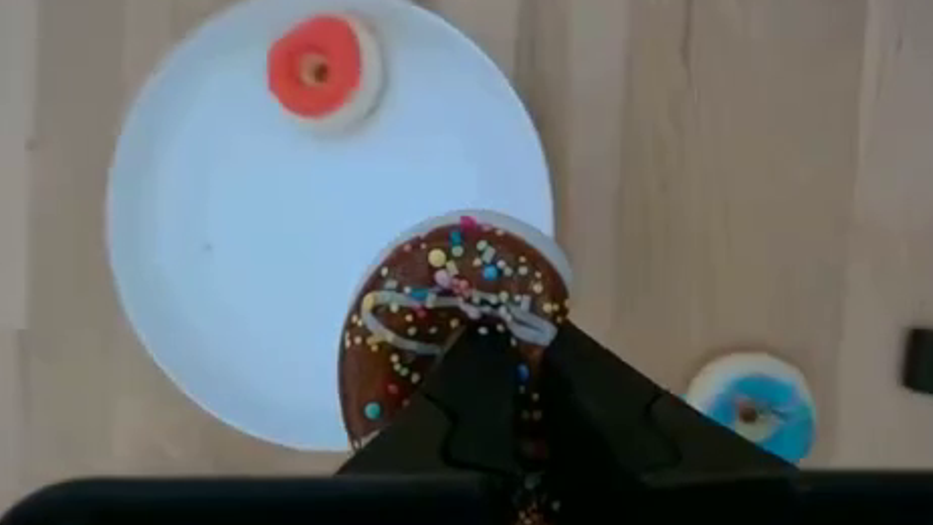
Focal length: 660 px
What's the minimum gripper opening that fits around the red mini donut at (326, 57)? Roughly 4.7 cm.
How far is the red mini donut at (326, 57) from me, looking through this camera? Roughly 27.3 cm.
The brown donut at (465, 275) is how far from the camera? Roughly 10.0 cm.
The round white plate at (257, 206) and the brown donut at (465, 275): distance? Roughly 21.9 cm.
